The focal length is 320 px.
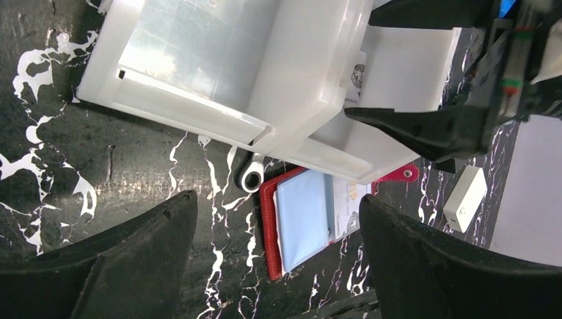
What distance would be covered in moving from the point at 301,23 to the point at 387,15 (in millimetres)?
73

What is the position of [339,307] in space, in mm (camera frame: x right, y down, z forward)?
(73, 185, 394)

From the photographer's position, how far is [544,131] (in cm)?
68.4

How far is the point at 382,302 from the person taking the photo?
11.6 centimetres

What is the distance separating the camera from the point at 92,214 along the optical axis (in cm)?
20.0

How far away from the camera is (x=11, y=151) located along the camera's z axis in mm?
169

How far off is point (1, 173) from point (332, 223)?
27.1 cm

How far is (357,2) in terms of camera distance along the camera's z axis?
0.618 ft

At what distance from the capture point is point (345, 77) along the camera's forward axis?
0.644ft

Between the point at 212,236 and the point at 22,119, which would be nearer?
the point at 22,119

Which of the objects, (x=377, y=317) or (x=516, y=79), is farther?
(x=377, y=317)

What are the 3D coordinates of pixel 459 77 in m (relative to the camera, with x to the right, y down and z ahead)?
(0.271, -0.124, 0.476)

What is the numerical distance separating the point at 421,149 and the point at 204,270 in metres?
0.193

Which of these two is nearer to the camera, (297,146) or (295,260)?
(297,146)

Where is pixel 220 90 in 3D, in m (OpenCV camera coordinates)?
(-0.045, -0.052, 0.237)

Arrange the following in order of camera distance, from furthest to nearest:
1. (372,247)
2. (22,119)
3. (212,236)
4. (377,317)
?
1. (377,317)
2. (212,236)
3. (22,119)
4. (372,247)

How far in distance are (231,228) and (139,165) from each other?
95mm

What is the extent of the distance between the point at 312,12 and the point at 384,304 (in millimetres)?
172

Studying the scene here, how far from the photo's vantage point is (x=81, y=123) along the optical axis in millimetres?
186

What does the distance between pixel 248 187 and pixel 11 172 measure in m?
0.152

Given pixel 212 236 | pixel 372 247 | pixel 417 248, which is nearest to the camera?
pixel 417 248

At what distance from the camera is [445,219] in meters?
0.542

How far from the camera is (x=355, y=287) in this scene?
40.5cm
